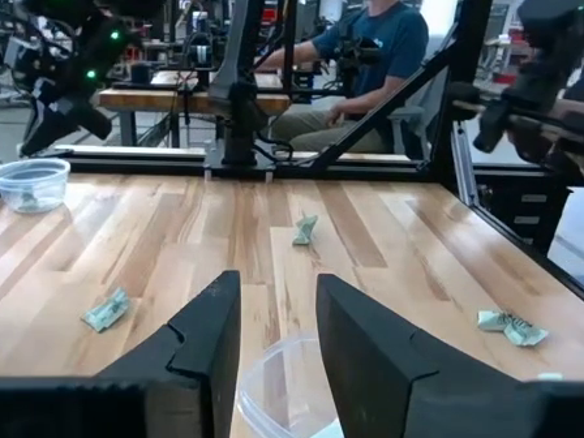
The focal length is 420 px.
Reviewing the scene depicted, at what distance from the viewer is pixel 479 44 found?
692 millimetres

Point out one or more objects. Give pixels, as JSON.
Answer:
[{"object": "person", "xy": [400, 47]}, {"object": "clear cup", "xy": [280, 389]}]

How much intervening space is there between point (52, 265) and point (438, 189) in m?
0.61

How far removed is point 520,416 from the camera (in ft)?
0.14

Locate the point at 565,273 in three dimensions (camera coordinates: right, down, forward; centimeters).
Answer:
(30.8, 6.2, 51.2)

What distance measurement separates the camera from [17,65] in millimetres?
467

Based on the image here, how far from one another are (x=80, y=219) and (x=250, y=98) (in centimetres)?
33.4

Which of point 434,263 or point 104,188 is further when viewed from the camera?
point 104,188

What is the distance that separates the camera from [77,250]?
1.543ft

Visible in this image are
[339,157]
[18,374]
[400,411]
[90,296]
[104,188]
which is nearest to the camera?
[400,411]

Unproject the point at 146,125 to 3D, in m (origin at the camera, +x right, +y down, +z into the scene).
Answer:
(-0.762, -0.487, 2.137)

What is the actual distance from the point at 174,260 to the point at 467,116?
20.97 inches

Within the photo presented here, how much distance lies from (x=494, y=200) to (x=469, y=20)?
30.0 cm

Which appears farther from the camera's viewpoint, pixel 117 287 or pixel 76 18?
pixel 76 18

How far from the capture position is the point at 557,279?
19.83 inches

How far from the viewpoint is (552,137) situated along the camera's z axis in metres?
0.50

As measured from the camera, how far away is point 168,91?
1624 mm

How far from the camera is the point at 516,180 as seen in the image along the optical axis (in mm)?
771
